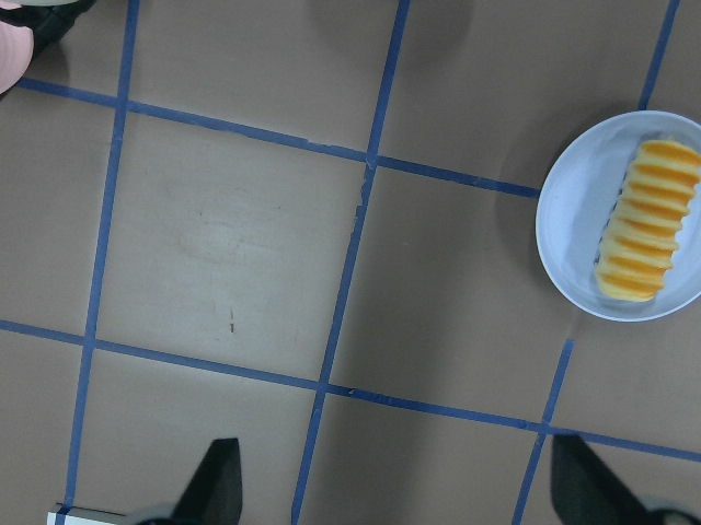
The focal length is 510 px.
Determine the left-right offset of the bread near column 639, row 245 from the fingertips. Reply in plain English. The arm's lateral step to align the jaws with the bread near column 639, row 245 is 250mm to the right.
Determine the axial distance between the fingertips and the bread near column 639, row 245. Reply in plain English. The remaining forward travel before the fingers are even with the bread near column 639, row 245 is 319mm.
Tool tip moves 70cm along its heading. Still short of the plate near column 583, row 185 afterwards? No.
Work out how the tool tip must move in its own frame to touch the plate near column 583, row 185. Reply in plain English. Using the gripper's own axes, the move from the fingertips to the plate near column 583, row 185 is 209mm to the right, 96mm up and 351mm forward.
